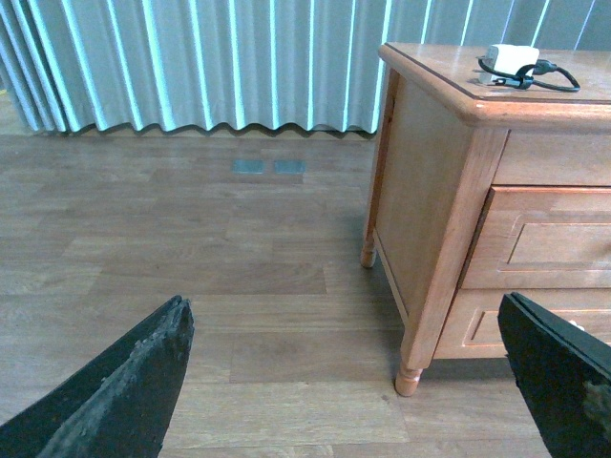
What distance separates the charger at (512, 59) from the camera? No need to be exact.
Answer: About 17 inches.
Depth reading at the point at (523, 369)? No need to be exact.
Answer: About 4 inches.
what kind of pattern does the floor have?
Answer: wood grain planks
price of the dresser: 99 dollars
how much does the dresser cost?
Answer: the dresser costs 99 dollars.
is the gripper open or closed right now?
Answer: it's open
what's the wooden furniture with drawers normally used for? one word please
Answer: storage
